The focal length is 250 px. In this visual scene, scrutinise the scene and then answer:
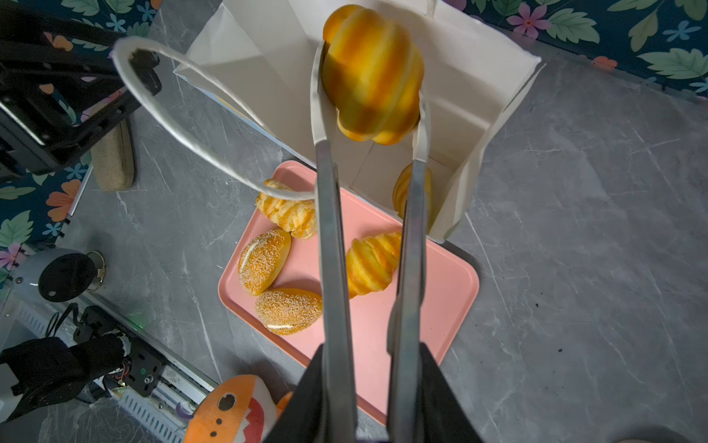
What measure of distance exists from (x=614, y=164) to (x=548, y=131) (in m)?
0.101

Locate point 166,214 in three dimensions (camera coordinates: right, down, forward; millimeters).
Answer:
(-396, 2, 480)

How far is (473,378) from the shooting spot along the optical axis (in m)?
0.378

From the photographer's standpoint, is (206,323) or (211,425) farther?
(206,323)

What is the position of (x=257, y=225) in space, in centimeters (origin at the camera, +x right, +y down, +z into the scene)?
(-20.1, 2.0, 44.5)

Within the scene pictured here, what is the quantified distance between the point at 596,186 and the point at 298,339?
51.7 centimetres

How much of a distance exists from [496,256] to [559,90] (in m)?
0.258

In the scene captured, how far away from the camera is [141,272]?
48.2 centimetres

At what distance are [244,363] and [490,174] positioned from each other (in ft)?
1.683

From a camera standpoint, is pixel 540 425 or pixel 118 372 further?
pixel 118 372

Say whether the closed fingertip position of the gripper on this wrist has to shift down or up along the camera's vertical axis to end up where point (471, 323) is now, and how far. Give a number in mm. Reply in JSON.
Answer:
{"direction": "down", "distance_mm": 108}

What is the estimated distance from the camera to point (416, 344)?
6.9cm

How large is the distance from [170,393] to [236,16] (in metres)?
0.586

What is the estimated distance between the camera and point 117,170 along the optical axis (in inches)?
18.33

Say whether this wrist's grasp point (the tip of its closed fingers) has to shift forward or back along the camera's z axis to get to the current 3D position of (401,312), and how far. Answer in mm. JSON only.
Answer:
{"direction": "back", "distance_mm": 20}

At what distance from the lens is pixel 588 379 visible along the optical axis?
35.5 centimetres

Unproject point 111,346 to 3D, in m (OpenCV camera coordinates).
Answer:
(-0.462, 0.221, 0.443)

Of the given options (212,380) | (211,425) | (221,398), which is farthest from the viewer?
(212,380)

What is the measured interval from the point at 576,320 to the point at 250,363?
52.5 centimetres

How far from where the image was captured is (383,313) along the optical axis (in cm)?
40.2

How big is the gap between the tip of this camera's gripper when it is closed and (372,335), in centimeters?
33.5

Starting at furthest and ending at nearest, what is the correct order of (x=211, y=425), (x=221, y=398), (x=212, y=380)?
(x=212, y=380)
(x=221, y=398)
(x=211, y=425)

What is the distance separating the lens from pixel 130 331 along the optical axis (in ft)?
1.561

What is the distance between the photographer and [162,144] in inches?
19.34

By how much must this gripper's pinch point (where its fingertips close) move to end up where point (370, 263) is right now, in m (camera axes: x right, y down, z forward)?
(0.001, 0.017, 0.267)

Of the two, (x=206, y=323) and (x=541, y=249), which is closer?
(x=541, y=249)

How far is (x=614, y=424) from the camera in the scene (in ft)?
1.137
